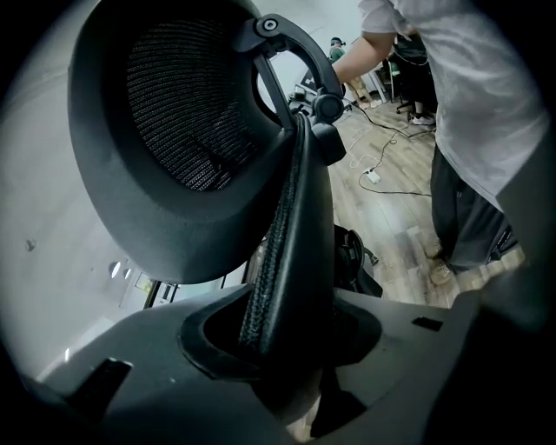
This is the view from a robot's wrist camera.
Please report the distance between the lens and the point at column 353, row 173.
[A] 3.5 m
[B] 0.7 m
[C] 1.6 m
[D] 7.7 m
C

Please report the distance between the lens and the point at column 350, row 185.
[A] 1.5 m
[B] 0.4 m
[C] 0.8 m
A

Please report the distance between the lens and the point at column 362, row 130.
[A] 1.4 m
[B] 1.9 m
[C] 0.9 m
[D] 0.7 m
B

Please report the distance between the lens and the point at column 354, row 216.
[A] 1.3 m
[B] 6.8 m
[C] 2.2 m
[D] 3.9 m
A

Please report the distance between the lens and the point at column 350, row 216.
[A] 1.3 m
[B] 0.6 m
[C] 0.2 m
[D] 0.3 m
A

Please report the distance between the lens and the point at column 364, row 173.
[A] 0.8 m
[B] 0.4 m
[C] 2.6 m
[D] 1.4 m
D

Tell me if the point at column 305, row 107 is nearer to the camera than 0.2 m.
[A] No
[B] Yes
A

